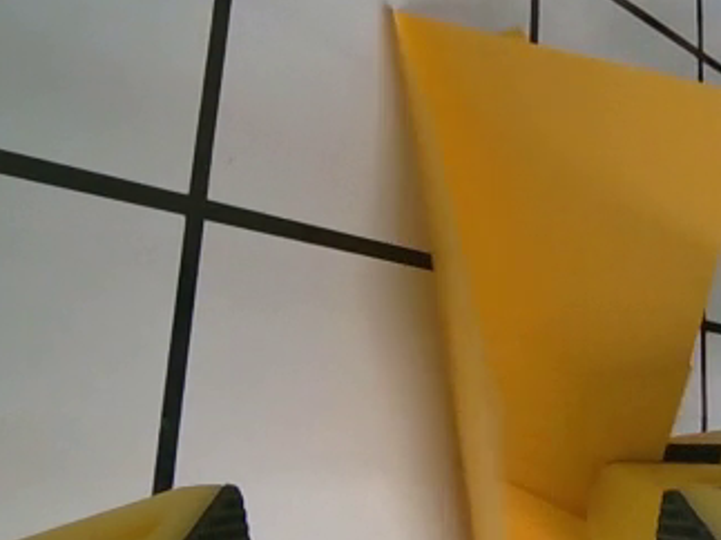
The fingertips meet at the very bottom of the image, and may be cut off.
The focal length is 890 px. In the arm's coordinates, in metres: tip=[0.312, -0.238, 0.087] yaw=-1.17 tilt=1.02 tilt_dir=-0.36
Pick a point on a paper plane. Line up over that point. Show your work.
Paper plane: pixel (568, 246)
Where the gripper would land: (93, 477)
Gap right in the picture ≈ 0.084 m
Gap up in the picture ≈ 0.045 m
Picture right, in the arm's axes = (cos(yaw), sin(yaw)) = (cos(-1.17), sin(-1.17)) = (0.390, -0.921)
Picture up, in the arm's axes = (-sin(yaw), cos(yaw)) = (0.921, 0.390)
Move = gap right * picture right + gap up * picture up = 0.084 * (0.390, -0.921) + 0.045 * (0.921, 0.390) = (0.074, -0.060) m
New position = tip + move = (0.312, -0.238) + (0.074, -0.060) = (0.386, -0.298) m
Length of the move = sqrt(0.074^2 + (-0.060)^2) = 0.095 m
Lined up before moving (within 0.02 m)? 0.095 >= 0.02, so no
